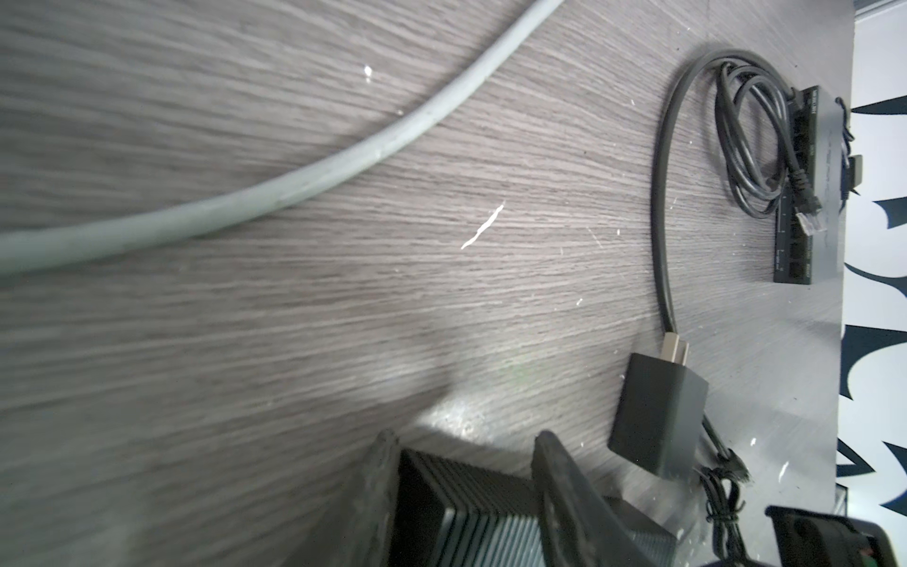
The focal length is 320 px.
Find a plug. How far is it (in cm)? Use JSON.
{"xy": [663, 396], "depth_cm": 15.1}
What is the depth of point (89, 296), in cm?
6.3
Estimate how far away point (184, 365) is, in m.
0.071
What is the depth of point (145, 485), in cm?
6.8
